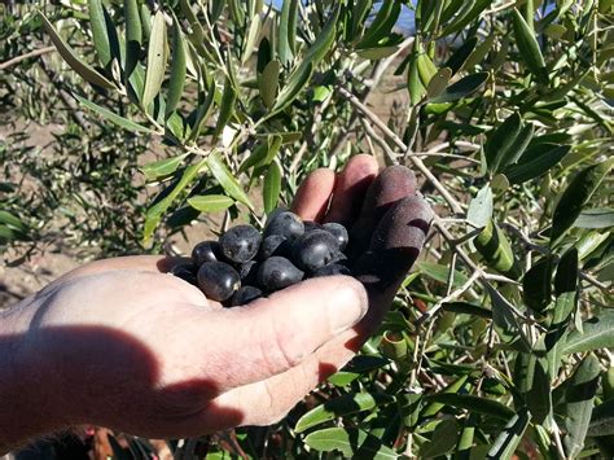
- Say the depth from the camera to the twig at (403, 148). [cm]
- About 52.9 centimetres.
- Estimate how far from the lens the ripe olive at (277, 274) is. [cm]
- About 51.3 centimetres.
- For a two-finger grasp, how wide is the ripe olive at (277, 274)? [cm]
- About 2.0 centimetres.
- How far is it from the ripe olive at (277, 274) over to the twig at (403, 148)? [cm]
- About 8.4 centimetres.
